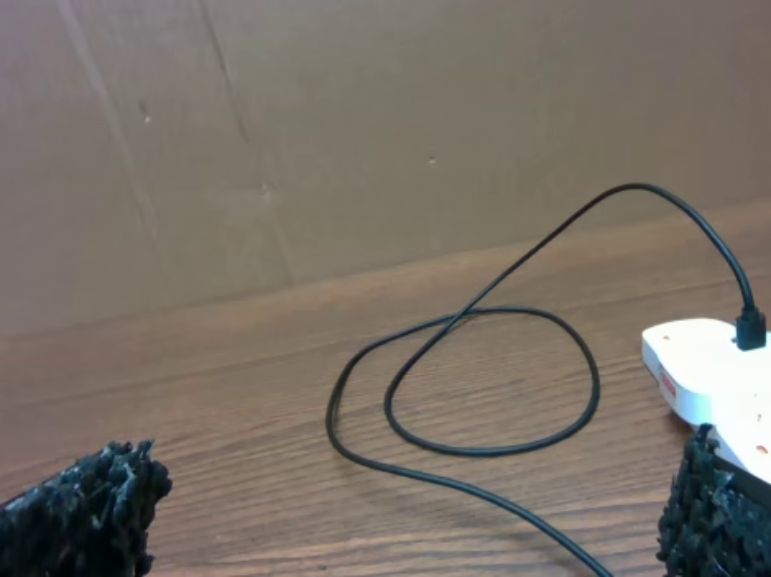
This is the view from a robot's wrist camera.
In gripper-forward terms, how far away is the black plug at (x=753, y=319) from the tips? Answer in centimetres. 18.0 cm
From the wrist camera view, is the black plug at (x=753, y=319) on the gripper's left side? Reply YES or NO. NO
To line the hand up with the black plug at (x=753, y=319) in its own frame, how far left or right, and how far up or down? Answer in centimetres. right by 18.0 cm and down by 6.7 cm
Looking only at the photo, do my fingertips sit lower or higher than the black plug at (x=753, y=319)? lower
